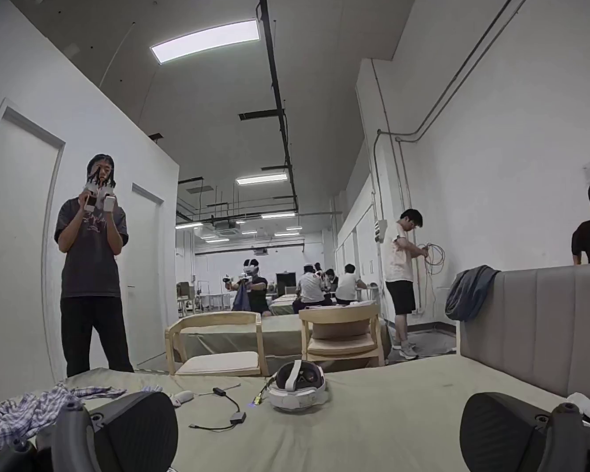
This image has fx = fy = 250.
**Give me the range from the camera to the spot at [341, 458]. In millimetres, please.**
373 mm

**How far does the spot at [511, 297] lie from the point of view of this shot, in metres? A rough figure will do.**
0.61 m

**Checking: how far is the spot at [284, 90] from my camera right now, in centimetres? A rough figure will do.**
522 cm

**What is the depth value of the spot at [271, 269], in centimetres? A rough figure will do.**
745 cm

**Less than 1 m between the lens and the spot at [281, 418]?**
yes

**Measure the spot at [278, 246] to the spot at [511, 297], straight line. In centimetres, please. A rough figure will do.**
714 cm

